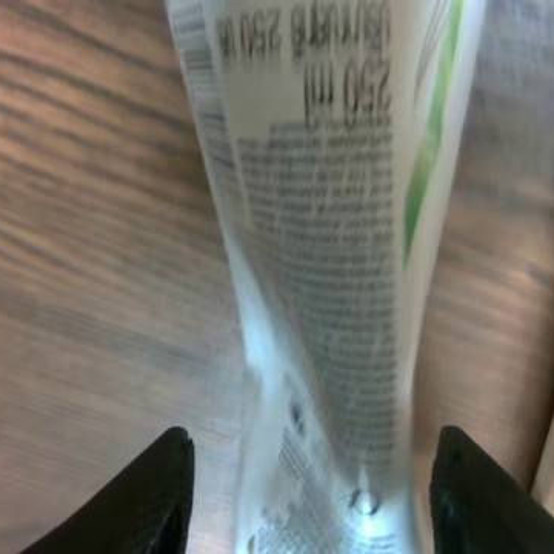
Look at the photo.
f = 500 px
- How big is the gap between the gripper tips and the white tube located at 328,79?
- 2.7 in
